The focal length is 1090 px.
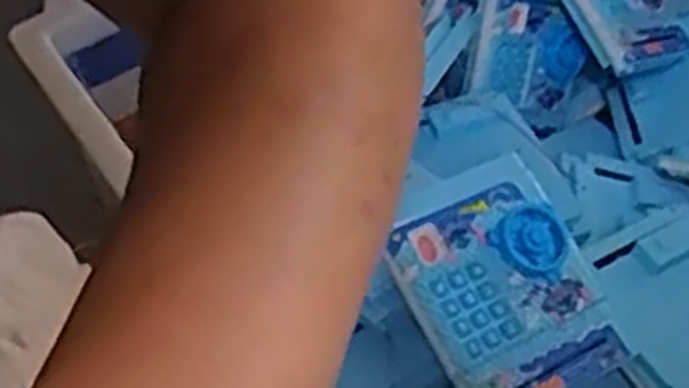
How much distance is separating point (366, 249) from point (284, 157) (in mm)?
30

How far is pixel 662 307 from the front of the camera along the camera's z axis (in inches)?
29.48

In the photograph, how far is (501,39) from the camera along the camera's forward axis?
912 mm

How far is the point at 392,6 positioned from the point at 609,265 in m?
0.503

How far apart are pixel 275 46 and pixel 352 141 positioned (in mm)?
31

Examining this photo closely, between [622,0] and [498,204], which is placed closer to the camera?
[498,204]

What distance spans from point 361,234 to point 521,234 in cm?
47.0

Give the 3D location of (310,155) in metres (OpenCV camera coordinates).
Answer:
(-0.008, -0.009, 0.260)

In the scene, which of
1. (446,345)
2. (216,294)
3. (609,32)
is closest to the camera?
(216,294)

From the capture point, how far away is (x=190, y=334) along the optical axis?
21.8 cm

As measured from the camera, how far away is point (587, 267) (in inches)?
30.02

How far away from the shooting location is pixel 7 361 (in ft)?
1.263

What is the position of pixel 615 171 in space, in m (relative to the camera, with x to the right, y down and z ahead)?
(0.218, -0.018, 0.872)

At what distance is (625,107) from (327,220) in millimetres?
782

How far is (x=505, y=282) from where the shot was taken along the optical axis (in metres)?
0.707

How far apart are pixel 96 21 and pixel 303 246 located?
607 mm

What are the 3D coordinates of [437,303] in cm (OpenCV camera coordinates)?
(5.9, 6.9, 68.7)

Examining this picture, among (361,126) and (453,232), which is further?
(453,232)

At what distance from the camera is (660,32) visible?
0.946 m

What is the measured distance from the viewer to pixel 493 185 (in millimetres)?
733

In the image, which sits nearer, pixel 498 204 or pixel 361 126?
pixel 361 126

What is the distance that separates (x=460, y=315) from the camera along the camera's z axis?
68.6 centimetres

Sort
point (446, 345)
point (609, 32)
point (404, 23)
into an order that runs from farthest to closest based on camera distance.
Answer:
1. point (609, 32)
2. point (446, 345)
3. point (404, 23)
